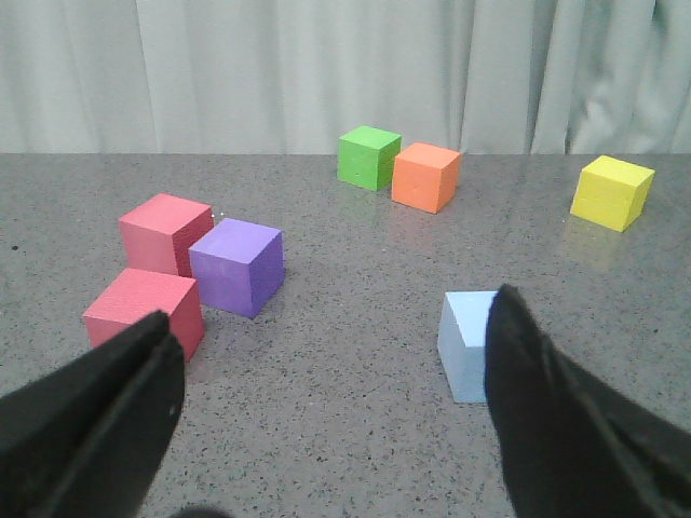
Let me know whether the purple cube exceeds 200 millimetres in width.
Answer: No
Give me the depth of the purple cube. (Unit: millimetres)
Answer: About 444 millimetres
